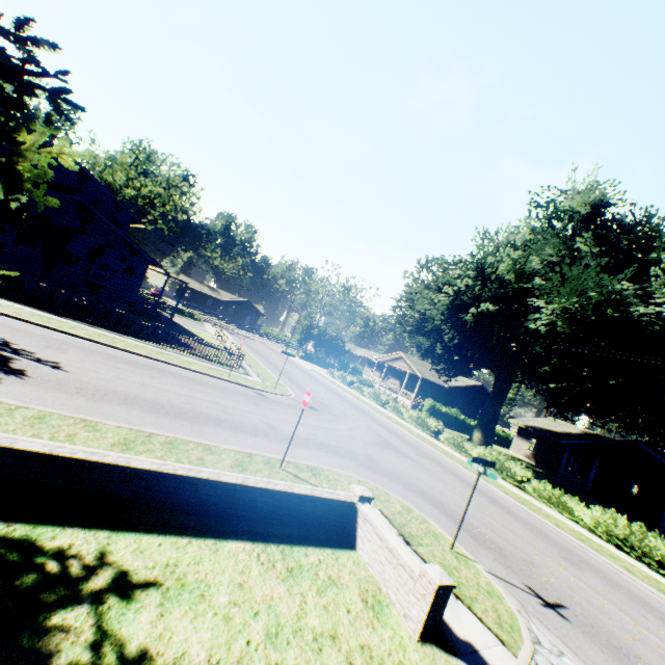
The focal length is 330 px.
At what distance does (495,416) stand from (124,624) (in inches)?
1174

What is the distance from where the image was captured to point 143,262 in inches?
952

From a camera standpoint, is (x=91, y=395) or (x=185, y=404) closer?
(x=91, y=395)

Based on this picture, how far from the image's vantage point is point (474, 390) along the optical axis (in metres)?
46.0

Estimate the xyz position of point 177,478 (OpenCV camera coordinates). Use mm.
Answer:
(-2730, 2566, 5844)

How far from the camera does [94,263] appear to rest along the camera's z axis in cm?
2217

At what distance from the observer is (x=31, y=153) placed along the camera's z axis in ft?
15.2

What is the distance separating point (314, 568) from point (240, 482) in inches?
79.7

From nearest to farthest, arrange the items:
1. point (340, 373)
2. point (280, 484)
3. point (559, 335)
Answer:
point (280, 484) < point (559, 335) < point (340, 373)

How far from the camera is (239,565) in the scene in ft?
17.6

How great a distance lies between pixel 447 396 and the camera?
4394 cm

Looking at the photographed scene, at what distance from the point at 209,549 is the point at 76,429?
13.8 feet

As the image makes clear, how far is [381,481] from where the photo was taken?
1187 cm

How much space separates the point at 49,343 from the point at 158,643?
12675 millimetres

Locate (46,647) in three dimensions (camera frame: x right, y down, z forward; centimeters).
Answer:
(-284, 313, 330)

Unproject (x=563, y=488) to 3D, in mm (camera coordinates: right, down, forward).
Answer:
(19360, 13095, 27844)

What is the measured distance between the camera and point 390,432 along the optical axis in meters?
21.8

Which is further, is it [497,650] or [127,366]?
[127,366]

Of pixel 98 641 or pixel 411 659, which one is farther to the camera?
pixel 411 659

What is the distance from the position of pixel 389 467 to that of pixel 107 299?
21.8 meters

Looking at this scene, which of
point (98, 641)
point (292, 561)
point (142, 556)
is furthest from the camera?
point (292, 561)

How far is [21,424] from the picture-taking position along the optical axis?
6.60 m

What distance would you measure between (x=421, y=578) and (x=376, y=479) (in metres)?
6.41
